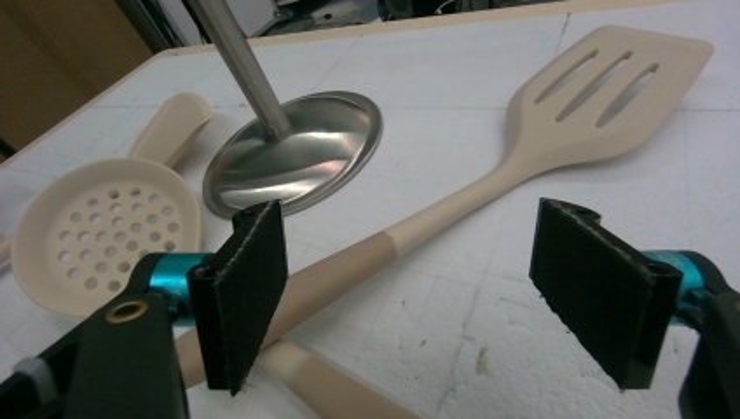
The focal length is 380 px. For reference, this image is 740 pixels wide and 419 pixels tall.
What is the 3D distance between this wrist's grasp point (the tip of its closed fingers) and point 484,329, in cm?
7.2

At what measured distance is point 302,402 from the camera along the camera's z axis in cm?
15.7

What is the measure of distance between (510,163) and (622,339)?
0.14 m

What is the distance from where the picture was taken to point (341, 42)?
0.41m

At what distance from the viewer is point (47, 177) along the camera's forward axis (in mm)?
406

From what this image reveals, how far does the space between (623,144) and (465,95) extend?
0.379 feet

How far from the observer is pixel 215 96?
1.362ft

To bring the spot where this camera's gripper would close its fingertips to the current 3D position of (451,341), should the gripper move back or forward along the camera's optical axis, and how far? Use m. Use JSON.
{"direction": "forward", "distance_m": 0.044}

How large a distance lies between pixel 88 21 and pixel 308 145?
1955 millimetres

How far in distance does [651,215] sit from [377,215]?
0.13 meters

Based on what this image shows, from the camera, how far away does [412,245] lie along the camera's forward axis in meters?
0.18

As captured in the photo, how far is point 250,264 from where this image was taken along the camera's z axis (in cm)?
7.9

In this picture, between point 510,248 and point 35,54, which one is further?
point 35,54

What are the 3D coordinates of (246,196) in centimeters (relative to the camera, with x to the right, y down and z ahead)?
(-8.4, -0.9, 26.1)

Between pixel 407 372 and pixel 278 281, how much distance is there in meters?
0.09

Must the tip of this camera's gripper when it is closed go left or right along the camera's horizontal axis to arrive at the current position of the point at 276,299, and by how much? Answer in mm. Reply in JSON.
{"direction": "left", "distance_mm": 31}

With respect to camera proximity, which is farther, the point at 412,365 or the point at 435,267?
the point at 435,267

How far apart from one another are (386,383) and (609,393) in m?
0.08

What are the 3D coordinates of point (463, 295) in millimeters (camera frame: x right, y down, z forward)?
(42, 39, 168)

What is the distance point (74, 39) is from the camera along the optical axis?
5.257 ft

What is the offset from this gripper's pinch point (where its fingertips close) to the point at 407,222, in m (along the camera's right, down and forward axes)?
(0.009, 0.000, 0.069)

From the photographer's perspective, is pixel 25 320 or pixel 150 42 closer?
pixel 25 320

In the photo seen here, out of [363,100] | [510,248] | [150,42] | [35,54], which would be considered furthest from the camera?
[150,42]

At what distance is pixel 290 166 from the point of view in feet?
0.86

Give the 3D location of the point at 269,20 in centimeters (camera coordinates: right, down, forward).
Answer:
(-64.8, -122.1, 244.3)

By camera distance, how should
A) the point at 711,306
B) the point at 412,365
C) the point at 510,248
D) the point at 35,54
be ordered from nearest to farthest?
1. the point at 711,306
2. the point at 412,365
3. the point at 510,248
4. the point at 35,54

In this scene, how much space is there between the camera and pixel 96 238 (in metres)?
0.23
